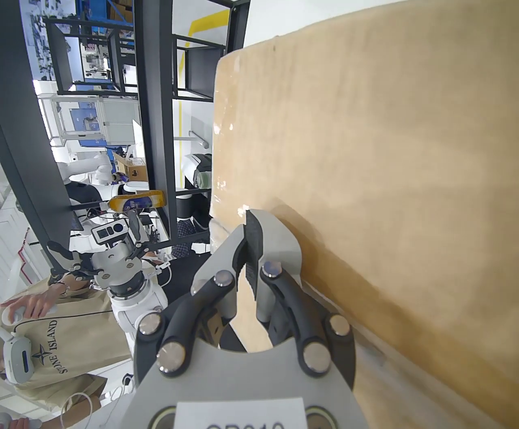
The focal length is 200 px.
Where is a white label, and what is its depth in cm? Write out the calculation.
Location: (273, 413)
Edge pixels: (176, 413), (305, 413)
Span in pixels = 305 - 176 = 129 px
Actual span ≈ 3.5 cm
Depth = focal length × actual span / span in pixels = 200 × 3.5 / 129 = 5.4 cm
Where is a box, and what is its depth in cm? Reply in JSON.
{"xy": [132, 167], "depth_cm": 130.4}
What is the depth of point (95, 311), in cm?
69.0
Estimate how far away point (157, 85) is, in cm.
46.0
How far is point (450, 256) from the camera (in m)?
0.064
